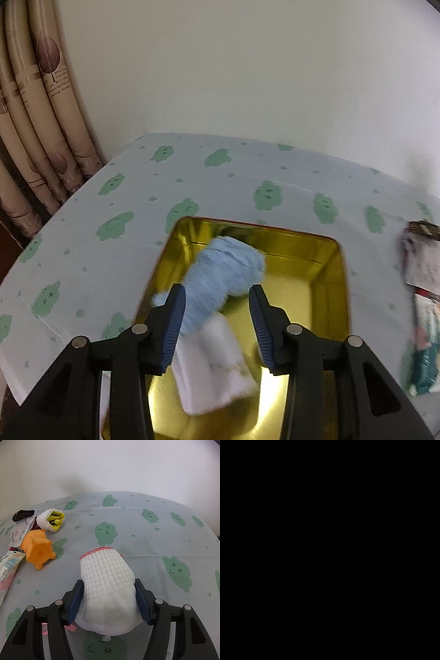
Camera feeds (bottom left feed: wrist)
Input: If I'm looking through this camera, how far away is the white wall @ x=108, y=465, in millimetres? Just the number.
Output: 251
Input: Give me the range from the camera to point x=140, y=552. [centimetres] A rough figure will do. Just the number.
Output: 15
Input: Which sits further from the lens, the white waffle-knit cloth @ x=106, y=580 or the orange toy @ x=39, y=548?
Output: orange toy
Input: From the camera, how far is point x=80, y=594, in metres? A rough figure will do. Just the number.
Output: 0.09
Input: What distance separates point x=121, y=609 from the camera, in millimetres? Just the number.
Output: 80
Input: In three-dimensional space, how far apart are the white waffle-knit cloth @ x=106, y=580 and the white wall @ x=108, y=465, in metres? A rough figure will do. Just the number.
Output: 0.33
